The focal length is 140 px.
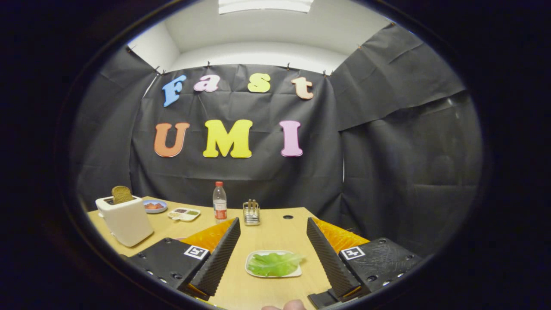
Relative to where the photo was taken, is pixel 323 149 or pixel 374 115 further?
pixel 323 149

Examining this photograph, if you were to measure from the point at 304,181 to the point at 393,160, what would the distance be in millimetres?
662

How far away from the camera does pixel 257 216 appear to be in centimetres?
57.2

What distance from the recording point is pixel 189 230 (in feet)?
1.33

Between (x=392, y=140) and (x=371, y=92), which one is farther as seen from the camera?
(x=371, y=92)

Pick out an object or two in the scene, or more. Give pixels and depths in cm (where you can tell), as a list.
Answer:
- tabletop [275, 224]: 56.6 cm
- white tray [297, 273]

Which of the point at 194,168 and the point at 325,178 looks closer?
the point at 194,168

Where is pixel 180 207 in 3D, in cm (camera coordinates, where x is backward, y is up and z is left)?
(-64.2, -36.0, 62.2)

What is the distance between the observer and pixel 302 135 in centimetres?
103.9

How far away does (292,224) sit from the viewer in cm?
55.2

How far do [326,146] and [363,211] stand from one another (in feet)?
2.08

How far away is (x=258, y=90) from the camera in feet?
3.35

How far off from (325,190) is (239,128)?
33.28 inches

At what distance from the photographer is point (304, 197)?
39.66 inches

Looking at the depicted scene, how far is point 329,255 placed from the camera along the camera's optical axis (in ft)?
0.23

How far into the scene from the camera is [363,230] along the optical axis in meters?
0.69

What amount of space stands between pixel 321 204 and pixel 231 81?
140.1 centimetres

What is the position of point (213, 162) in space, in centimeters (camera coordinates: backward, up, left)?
(-90.4, -4.7, 46.5)
